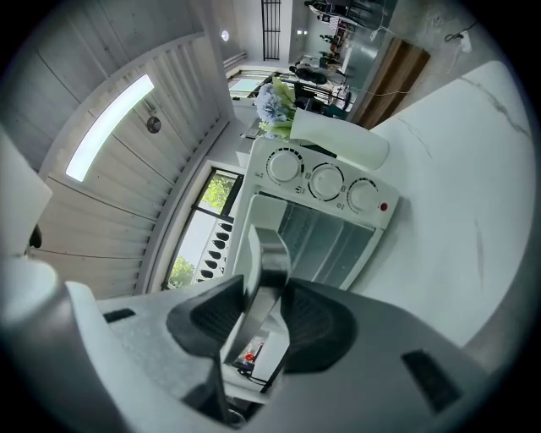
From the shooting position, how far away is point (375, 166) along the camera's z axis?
0.24m

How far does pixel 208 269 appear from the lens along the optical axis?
2095mm

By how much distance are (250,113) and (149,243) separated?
358.1 cm

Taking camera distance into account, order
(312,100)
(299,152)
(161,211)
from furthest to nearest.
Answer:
(312,100) → (161,211) → (299,152)

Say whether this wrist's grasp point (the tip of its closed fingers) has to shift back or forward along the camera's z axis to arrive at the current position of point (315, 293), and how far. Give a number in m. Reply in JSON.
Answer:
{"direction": "back", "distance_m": 0.042}

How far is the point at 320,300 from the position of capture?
0.203ft

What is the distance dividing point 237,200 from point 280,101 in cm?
227.0

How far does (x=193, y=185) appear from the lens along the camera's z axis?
7.270 ft

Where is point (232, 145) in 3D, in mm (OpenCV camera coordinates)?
(-672, -1462, 2394)

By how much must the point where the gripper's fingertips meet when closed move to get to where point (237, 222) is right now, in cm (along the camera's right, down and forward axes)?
(-4.0, -4.1, 10.7)

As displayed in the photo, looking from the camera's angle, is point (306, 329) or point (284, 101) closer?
point (306, 329)

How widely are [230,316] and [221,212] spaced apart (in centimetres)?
242.4

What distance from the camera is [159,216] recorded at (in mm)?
1913

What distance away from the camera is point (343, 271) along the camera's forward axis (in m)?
0.23

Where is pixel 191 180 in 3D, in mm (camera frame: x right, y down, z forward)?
(-1399, -678, 2206)

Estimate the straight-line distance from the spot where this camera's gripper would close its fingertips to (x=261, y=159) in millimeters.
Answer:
151

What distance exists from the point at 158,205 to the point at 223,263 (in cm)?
154.2

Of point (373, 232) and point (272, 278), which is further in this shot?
point (373, 232)

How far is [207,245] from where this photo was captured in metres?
2.21

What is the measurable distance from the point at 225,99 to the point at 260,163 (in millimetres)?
3156

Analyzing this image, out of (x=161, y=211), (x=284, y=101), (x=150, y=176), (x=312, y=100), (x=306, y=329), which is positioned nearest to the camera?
(x=306, y=329)

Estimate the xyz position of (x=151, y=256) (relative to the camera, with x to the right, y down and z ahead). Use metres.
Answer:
(-1.944, 0.700, 1.721)

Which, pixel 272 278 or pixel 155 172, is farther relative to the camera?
pixel 155 172

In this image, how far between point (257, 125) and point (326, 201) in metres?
2.34

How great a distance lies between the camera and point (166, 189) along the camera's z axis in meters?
1.94

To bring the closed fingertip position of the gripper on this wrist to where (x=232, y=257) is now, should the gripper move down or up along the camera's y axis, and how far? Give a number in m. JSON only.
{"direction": "down", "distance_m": 0.026}

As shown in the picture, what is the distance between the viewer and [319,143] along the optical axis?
26.6 cm
